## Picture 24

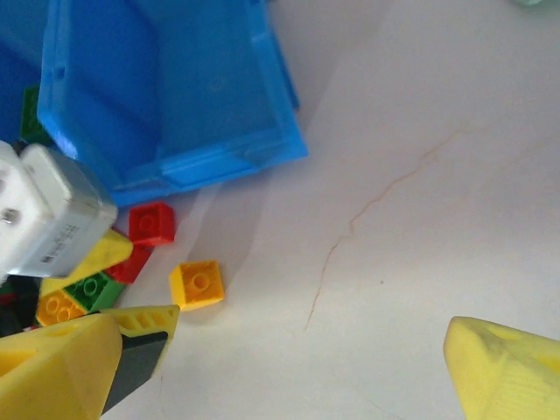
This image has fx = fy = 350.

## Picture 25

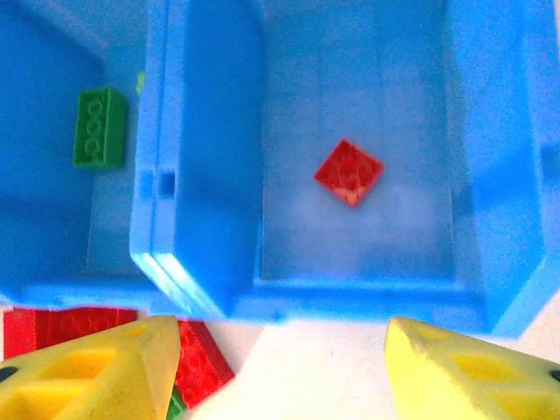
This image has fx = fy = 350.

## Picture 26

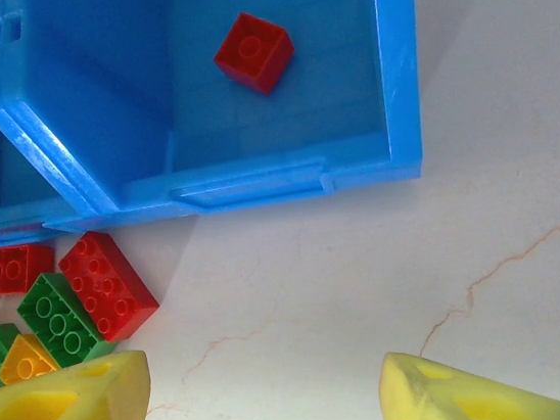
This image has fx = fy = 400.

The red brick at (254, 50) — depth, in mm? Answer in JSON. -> {"answer_mm": 226}
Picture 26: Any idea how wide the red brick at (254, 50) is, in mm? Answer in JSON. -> {"answer_mm": 37}
